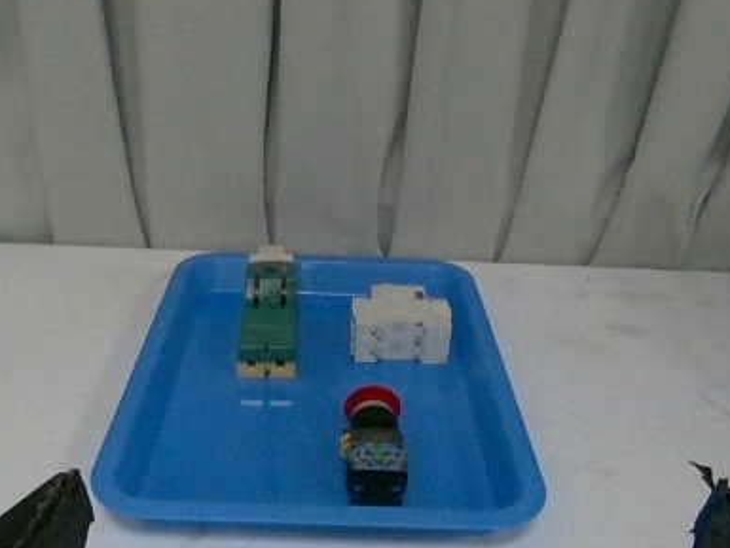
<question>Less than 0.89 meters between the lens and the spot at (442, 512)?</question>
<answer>Yes</answer>
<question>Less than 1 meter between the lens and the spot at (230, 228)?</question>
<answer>Yes</answer>
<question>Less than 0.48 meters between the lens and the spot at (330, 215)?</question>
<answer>No</answer>
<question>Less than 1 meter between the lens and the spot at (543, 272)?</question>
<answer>Yes</answer>
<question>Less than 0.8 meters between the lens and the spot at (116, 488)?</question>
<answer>Yes</answer>
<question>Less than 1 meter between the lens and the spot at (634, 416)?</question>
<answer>Yes</answer>
